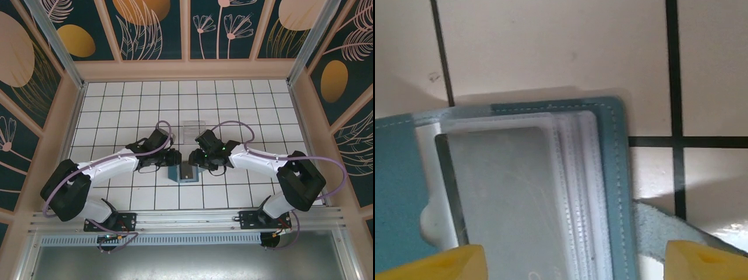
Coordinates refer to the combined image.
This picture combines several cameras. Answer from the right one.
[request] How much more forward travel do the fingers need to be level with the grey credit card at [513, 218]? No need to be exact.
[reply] 5 cm.
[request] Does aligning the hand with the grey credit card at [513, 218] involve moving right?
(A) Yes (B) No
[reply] B
